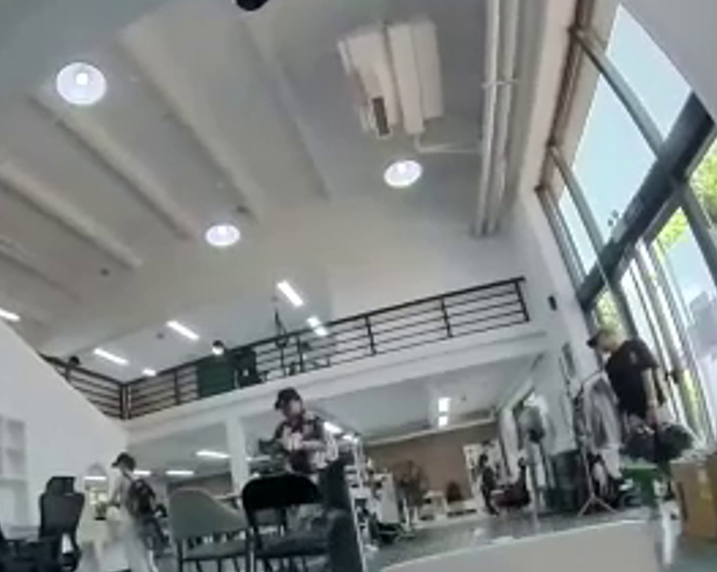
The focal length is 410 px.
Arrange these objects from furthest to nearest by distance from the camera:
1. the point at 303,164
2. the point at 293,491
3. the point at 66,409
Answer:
the point at 303,164, the point at 66,409, the point at 293,491

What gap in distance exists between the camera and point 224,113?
5.390m

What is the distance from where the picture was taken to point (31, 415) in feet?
10.965

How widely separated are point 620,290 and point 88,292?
863.0 centimetres

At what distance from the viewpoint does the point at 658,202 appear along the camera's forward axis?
327.7 centimetres

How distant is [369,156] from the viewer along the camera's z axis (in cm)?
642.6

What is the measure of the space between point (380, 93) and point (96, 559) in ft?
19.461

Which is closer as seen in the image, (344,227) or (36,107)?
(36,107)

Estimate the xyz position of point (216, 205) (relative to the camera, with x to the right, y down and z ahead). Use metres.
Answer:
(-2.271, -1.398, 6.810)

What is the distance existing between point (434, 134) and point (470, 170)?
99.7cm

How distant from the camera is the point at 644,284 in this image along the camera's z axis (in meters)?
3.701

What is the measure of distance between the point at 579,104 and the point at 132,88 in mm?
5034

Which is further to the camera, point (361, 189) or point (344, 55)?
point (361, 189)

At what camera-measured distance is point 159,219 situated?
6.698 meters

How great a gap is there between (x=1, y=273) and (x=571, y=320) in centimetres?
912.7

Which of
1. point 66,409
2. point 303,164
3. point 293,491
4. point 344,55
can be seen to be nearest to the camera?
point 293,491

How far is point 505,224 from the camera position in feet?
22.642

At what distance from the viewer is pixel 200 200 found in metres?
6.653

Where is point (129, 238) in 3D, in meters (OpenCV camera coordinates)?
(-3.914, -1.031, 6.835)

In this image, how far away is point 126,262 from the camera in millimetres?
7089

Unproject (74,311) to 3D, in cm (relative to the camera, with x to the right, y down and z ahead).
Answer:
(-557.3, 17.2, 725.9)

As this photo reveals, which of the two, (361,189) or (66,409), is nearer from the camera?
(66,409)

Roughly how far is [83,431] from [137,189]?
3.731 meters
